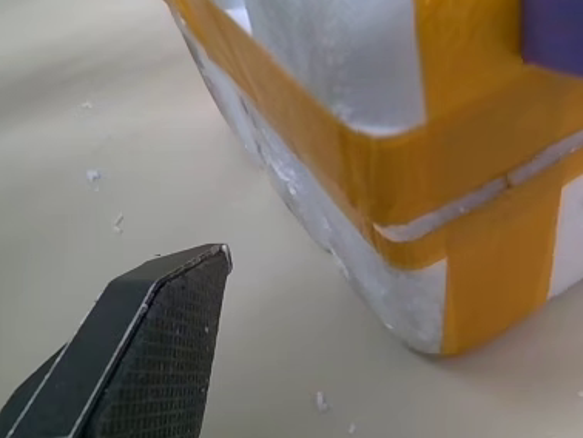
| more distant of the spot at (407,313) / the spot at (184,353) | The spot at (407,313) |
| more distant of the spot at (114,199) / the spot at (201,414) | The spot at (114,199) |
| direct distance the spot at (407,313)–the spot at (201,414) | 14.6cm |
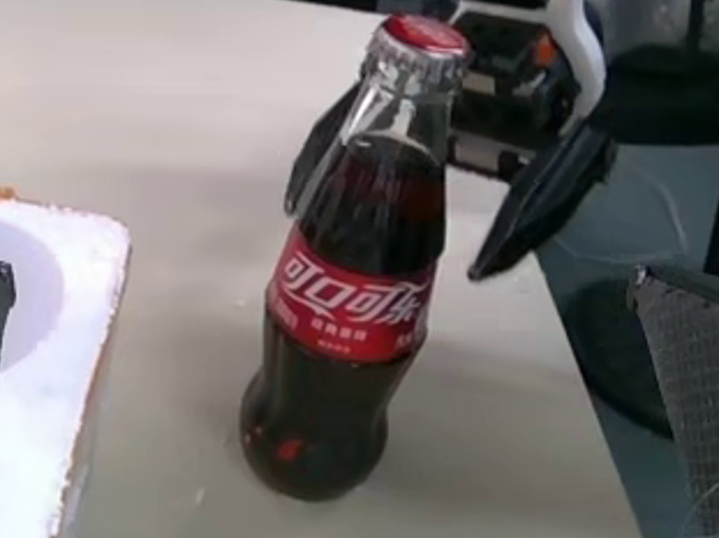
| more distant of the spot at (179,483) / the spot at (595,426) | The spot at (595,426) |
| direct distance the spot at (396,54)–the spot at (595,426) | 21.8cm |
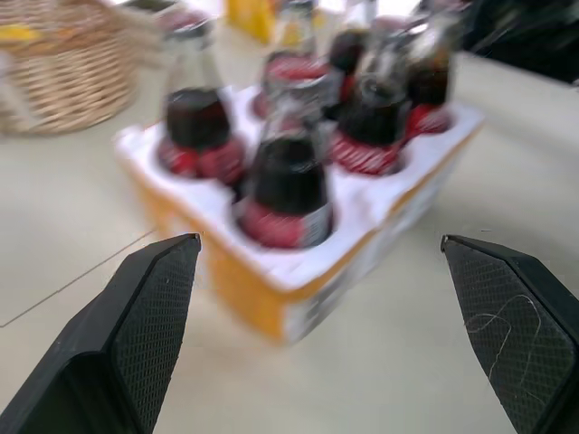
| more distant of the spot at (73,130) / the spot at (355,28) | The spot at (73,130) |
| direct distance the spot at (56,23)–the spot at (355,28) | 43.1cm |
